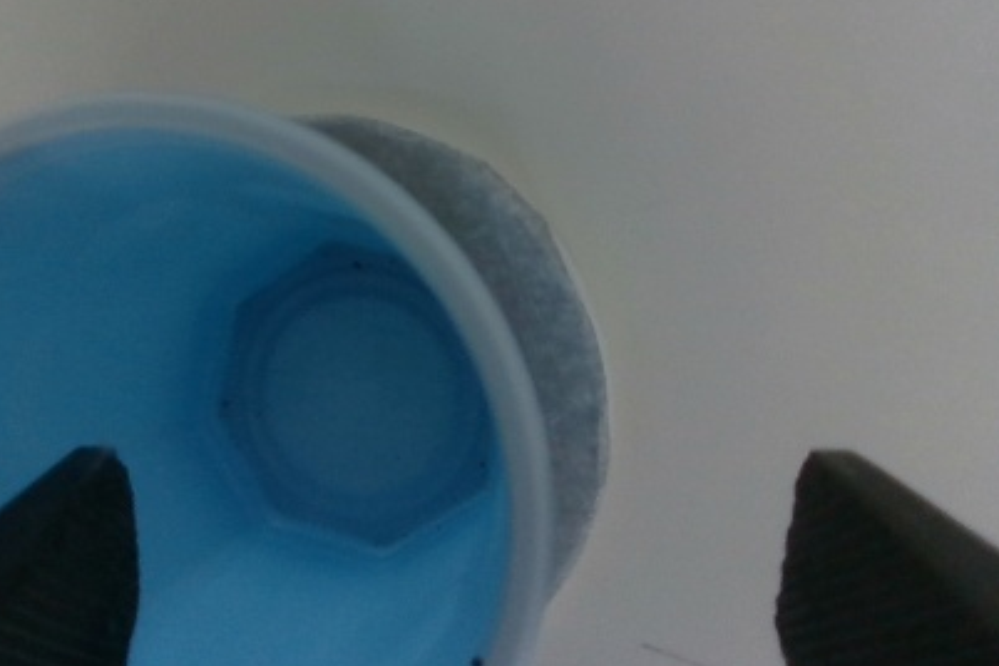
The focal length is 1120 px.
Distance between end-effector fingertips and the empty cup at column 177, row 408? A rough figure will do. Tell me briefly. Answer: roughly 0.07 m
